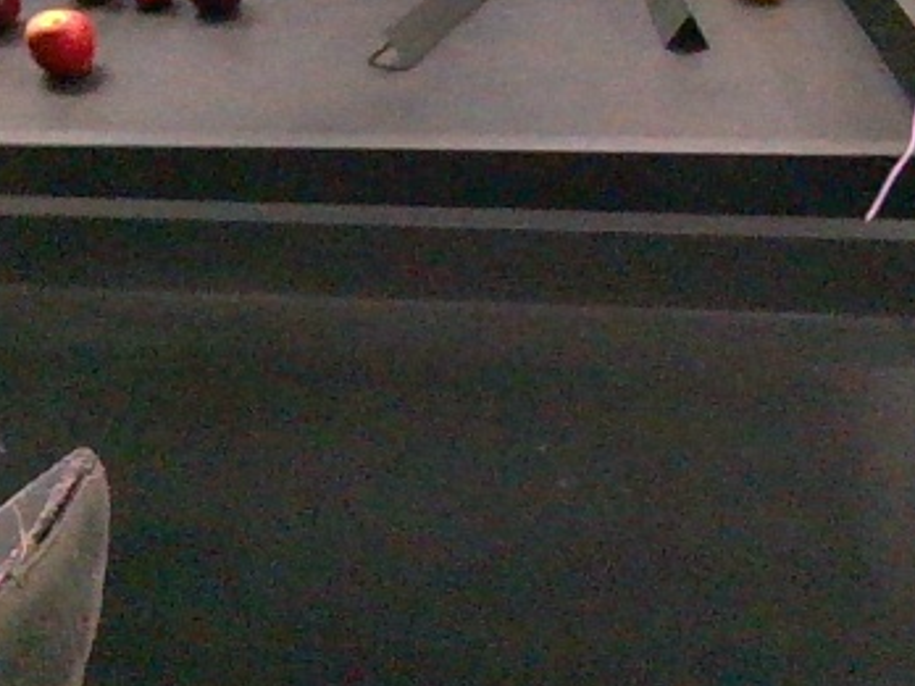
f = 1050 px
Query: From the camera, how far is the red apple located at (61, 38), in cm? A rough figure will do.
Result: 111
Query: Give your best guess for how wide the red apple located at (61, 38) is. Measure in cm. A rough figure will do.
Result: 7
